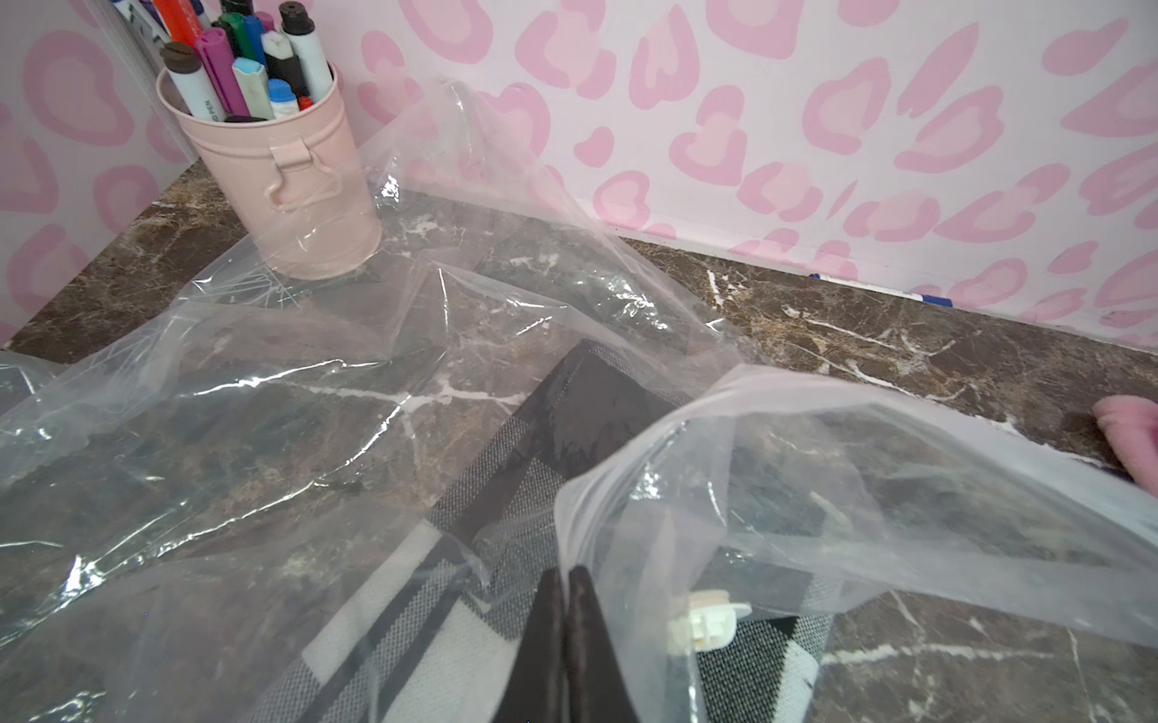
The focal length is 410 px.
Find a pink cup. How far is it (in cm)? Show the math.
Location: (283, 167)
Edges: (223, 191), (345, 114)
Size in pixels = sqrt((345 - 223)^2 + (191 - 114)^2) = 144 px
Actual size ≈ 8.7 cm
Distance = focal length * actual size / size in pixels = 410 * 8.7 / 144 = 24.8 cm
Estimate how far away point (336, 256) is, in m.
0.306
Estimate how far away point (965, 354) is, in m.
0.367
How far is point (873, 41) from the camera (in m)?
0.277
